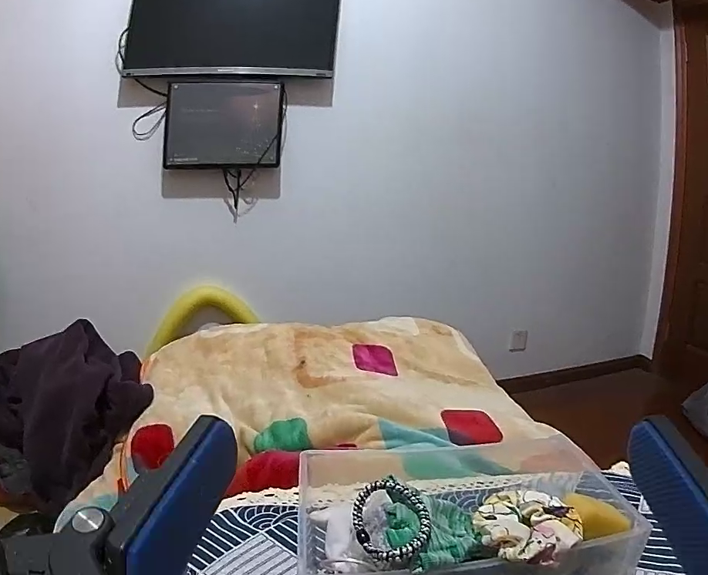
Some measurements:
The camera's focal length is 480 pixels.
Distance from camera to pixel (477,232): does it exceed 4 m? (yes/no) No
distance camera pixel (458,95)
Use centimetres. About 166.8 cm
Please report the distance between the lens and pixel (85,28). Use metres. About 1.280 m
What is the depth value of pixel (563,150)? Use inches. About 72.1 in
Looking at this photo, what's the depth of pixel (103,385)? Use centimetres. About 71.3 cm
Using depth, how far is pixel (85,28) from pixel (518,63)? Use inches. About 65.7 in
